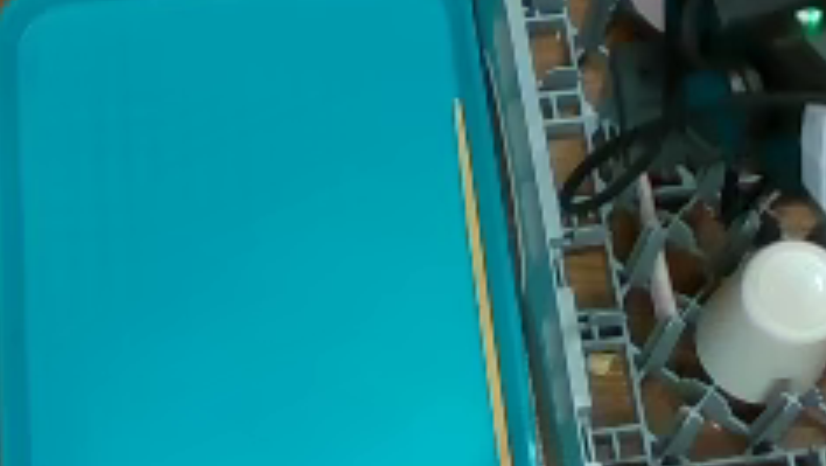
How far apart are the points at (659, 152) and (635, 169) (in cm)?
1.5
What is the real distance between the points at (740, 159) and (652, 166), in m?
0.043
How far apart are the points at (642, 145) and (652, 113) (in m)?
0.016
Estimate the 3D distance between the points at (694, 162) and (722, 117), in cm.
15.9
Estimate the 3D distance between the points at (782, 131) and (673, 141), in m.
0.173
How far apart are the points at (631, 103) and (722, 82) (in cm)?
16.8
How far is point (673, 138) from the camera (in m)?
0.785
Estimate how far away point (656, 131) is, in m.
0.785
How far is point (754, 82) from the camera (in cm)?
60.9
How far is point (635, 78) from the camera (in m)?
0.784
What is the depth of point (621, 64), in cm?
78.4
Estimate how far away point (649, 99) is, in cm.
78.5
